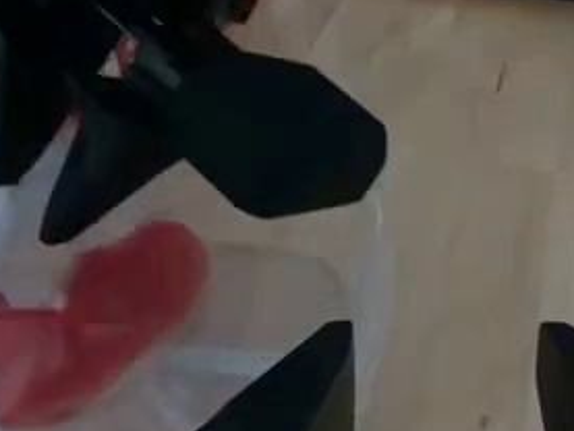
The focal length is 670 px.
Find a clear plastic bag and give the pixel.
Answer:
[239,293]

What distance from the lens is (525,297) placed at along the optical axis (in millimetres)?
301

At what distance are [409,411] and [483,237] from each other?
0.342ft

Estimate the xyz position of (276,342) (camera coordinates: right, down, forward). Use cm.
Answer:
(-0.4, 5.7, 30.1)

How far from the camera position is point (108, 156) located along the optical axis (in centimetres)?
21.5

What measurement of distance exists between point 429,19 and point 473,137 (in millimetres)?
134

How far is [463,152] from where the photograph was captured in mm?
375

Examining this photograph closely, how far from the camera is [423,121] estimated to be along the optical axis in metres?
0.399

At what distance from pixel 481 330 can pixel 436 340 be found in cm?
2.1

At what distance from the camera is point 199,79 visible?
0.171 meters

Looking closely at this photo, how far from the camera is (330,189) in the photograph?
0.180 metres

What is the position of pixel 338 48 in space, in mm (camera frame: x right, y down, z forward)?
(37, -114, 462)

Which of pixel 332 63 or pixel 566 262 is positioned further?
pixel 332 63

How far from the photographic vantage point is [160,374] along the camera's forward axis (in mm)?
295

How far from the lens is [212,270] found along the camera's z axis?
0.336m

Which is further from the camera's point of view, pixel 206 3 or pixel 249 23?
pixel 249 23

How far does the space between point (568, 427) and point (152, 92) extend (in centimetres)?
13.8

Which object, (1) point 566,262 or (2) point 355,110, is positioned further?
(1) point 566,262
